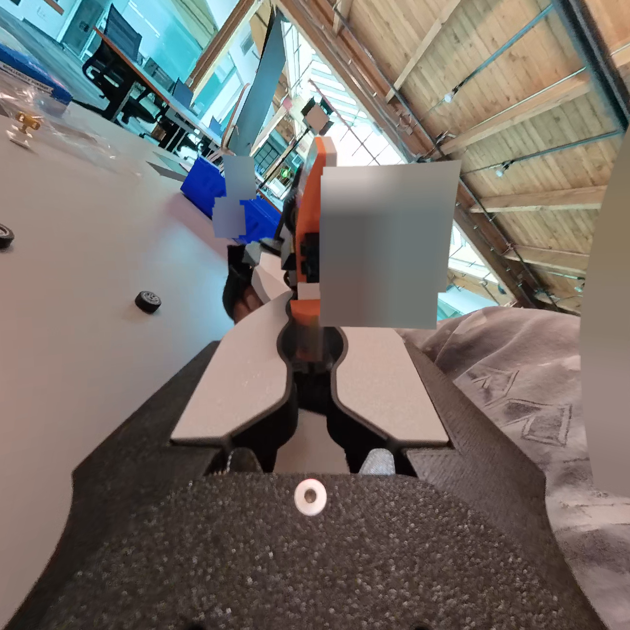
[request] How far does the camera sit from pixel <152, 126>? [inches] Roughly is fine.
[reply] Maybe 164 inches.
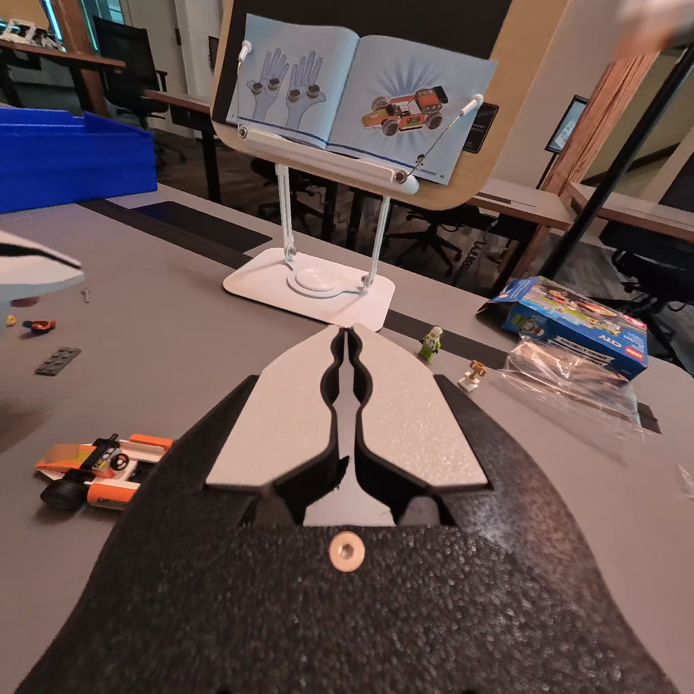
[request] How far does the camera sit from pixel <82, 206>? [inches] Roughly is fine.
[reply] Maybe 20 inches.
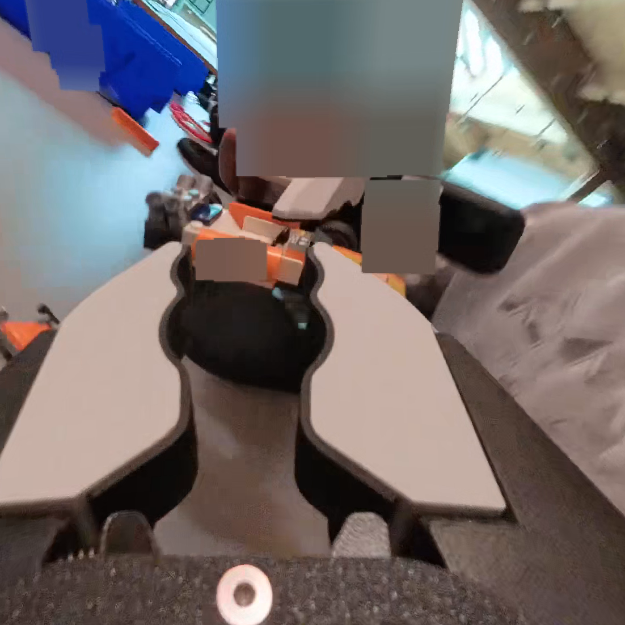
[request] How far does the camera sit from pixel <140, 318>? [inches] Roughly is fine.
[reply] Maybe 4 inches.
